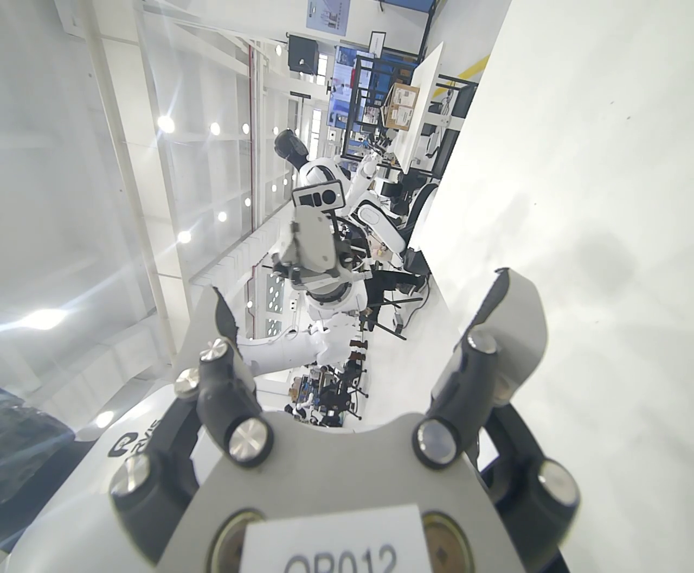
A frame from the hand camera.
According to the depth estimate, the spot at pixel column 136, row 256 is 13.0 feet from the camera.
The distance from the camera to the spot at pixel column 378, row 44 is 13.5 feet.
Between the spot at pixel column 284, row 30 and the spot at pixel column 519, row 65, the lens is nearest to the spot at pixel column 519, row 65.
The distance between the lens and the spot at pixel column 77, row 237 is 10.3 feet.
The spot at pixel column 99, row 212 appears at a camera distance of 10.9 feet.
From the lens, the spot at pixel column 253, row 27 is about 13.7 feet away.
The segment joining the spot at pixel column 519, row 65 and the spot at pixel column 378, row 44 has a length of 17.2 feet.
